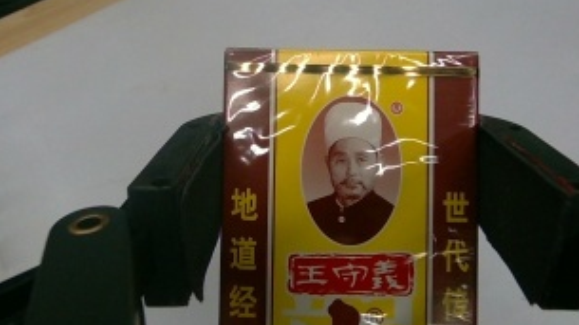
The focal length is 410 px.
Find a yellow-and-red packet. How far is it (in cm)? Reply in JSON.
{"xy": [350, 230], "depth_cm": 8.9}
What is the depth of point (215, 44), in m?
0.31
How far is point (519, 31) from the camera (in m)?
0.29
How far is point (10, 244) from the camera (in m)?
0.22
